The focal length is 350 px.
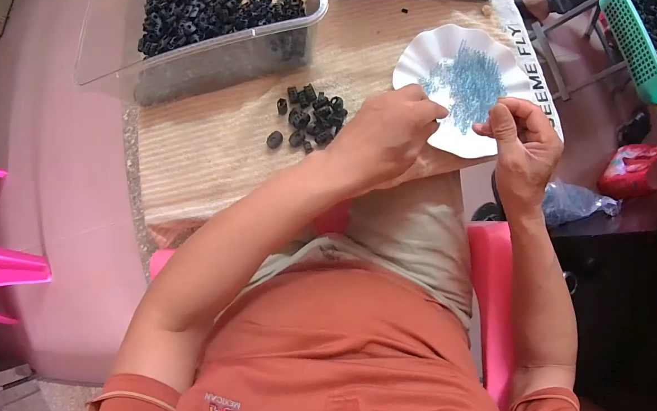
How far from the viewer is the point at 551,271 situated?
0.32m

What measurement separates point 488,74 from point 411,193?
0.643 feet

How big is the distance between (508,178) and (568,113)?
0.92 metres

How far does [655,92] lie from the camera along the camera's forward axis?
35.9 centimetres

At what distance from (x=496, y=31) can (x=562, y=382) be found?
0.49m

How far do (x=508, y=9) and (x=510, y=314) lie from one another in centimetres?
46.0

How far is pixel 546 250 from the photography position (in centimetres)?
31.6

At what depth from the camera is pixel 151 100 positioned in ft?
1.34

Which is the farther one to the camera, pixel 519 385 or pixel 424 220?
pixel 424 220

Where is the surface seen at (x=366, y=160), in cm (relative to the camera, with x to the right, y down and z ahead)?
(3.3, -4.0, 30.1)

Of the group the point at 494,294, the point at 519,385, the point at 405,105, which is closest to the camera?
the point at 405,105

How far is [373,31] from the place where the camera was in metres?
0.43

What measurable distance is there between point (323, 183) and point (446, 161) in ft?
0.61

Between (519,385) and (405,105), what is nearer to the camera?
(405,105)

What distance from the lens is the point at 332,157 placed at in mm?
304

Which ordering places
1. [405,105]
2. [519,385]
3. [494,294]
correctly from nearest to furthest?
[405,105] < [519,385] < [494,294]

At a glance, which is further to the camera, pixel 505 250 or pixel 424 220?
pixel 424 220

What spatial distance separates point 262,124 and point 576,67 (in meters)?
1.12

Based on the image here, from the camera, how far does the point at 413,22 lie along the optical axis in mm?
427

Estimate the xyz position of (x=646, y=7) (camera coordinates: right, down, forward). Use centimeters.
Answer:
(60.9, -36.6, 35.9)

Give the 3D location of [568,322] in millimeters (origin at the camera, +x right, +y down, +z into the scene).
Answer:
(278, 151, 320)

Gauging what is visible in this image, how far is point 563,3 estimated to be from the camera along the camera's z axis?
2.542ft

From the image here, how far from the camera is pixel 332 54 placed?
42.6 centimetres
